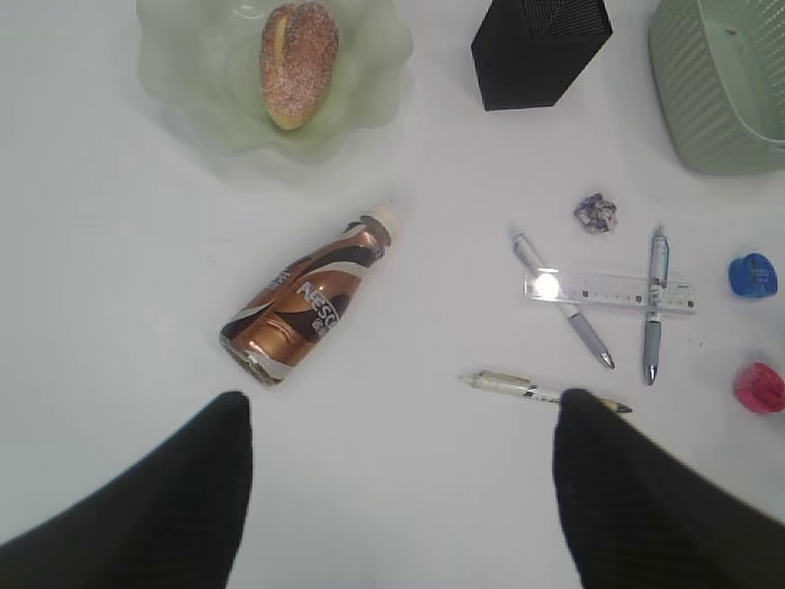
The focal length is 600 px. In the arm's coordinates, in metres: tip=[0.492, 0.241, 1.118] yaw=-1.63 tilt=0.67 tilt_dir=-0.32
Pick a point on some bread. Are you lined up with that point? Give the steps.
Bread: pixel (301, 31)
Where the gripper would land, going straight down: (301, 442)
Offset right in the picture ≈ -0.020 m
Offset up in the picture ≈ 0.313 m
Picture right, in the arm's axes = (cos(yaw), sin(yaw)) = (cos(-1.63), sin(-1.63)) = (-0.059, -0.998)
Picture up, in the arm's axes = (-sin(yaw), cos(yaw)) = (0.998, -0.059)
Move = offset right · picture right + offset up · picture up = -0.020 · (-0.059, -0.998) + 0.313 · (0.998, -0.059) = (0.314, 0.001) m
New position = tip + move = (0.492, 0.241) + (0.314, 0.001) = (0.806, 0.242) m
Distance to move = √(0.314² + 0.001²) = 0.314 m
Lined up (within 0.02 m)? 0.314 ≥ 0.02, so no
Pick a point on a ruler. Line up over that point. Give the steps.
Ruler: pixel (552, 285)
Where the gripper would land, going straight down: (301, 442)
Offset right in the picture ≈ 0.210 m
Offset up in the picture ≈ 0.135 m
Picture right, in the arm's axes = (cos(yaw), sin(yaw)) = (cos(-1.63), sin(-1.63)) = (-0.059, -0.998)
Picture up, in the arm's axes = (-sin(yaw), cos(yaw)) = (0.998, -0.059)
Move = offset right · picture right + offset up · picture up = 0.210 · (-0.059, -0.998) + 0.135 · (0.998, -0.059) = (0.122, -0.218) m
New position = tip + move = (0.492, 0.241) + (0.122, -0.218) = (0.614, 0.023) m
Distance to move = √(0.122² + (-0.218)²) = 0.250 m
Already lined up (within 0.02 m)? 0.250 ≥ 0.02, so no
